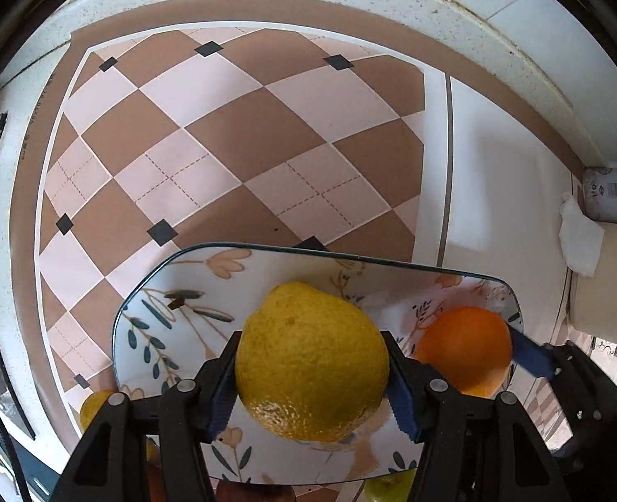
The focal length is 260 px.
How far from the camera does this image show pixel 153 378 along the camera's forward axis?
11.1cm

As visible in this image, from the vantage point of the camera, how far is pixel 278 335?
0.08 meters

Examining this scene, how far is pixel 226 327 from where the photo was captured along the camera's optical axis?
0.12m

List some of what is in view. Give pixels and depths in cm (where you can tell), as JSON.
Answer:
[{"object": "cylinder", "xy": [615, 194]}, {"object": "floral plate", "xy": [176, 294], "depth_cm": 10.8}, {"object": "checkered mat", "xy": [226, 132], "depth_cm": 12.2}, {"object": "yellow lemon", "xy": [312, 360], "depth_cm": 7.6}]

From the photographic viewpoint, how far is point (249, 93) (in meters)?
0.12

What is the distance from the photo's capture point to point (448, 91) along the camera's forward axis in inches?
5.42

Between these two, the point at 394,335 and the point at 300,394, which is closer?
the point at 300,394

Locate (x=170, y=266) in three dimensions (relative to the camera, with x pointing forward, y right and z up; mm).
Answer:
(99, -60, -6)

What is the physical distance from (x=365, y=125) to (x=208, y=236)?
107 mm

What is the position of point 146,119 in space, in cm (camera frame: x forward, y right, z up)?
(11.3, -9.5, 8.0)

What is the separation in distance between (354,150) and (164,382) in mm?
171

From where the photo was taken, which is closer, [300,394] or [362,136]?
[300,394]

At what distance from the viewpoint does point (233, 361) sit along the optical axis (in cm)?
8.8

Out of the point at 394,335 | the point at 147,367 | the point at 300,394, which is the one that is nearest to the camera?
the point at 300,394

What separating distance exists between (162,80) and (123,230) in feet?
0.31

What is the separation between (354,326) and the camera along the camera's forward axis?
8.8 cm

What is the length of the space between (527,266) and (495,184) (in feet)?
0.27

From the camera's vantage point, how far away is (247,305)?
4.80 inches
